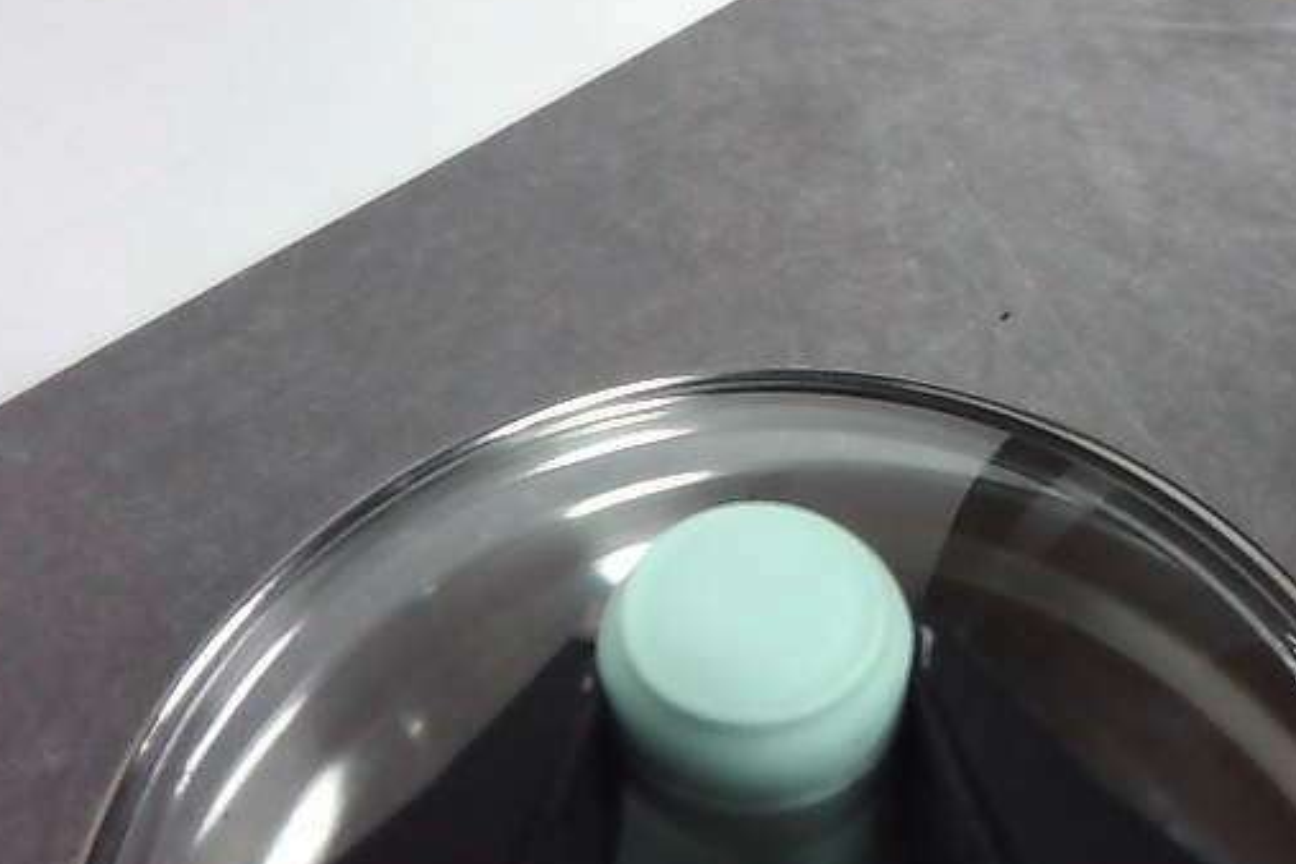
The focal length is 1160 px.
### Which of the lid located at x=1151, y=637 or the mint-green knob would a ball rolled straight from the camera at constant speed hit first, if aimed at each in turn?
the mint-green knob

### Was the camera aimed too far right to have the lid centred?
no

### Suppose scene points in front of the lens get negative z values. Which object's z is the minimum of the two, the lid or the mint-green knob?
the lid

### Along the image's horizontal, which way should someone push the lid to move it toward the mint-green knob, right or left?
left

